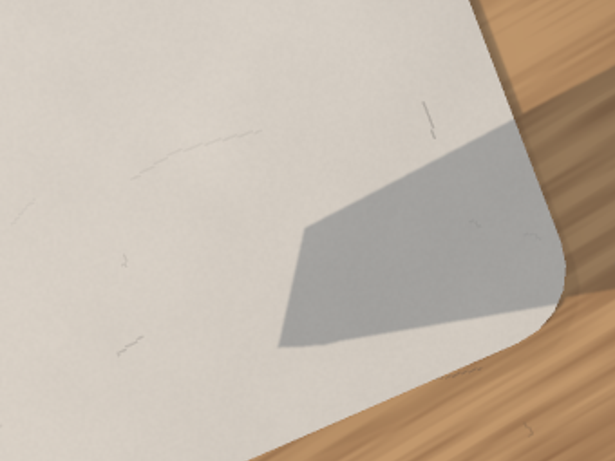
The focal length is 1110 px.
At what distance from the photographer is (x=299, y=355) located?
0.598 ft

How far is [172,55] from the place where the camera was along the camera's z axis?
17.6cm

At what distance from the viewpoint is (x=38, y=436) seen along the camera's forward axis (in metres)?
0.18

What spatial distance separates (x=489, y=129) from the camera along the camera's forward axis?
0.600 feet

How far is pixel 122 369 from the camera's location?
17.9 cm

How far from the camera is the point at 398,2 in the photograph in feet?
0.59

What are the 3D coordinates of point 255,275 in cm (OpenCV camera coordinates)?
(-0.8, 0.7, 18.0)

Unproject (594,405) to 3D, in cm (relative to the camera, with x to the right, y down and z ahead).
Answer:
(4.9, 3.0, 19.1)

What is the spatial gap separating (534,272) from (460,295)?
0.043 ft

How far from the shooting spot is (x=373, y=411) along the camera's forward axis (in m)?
0.19

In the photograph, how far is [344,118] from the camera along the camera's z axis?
0.591ft

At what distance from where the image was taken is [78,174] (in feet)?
0.58

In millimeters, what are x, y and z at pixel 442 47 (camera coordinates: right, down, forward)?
(22, -29, 181)
